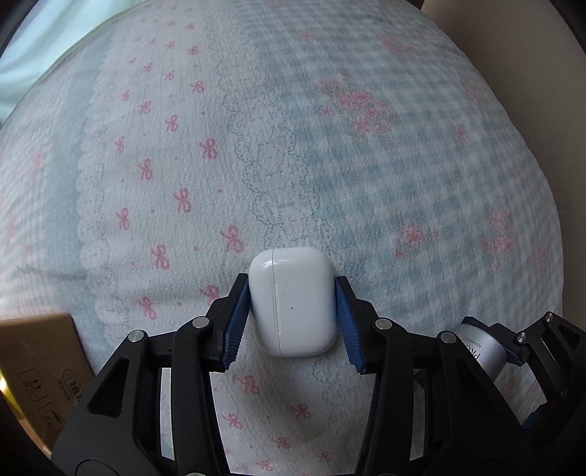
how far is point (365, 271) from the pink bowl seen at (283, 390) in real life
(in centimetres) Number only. Not in the image.
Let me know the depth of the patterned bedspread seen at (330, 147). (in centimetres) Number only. 13.7
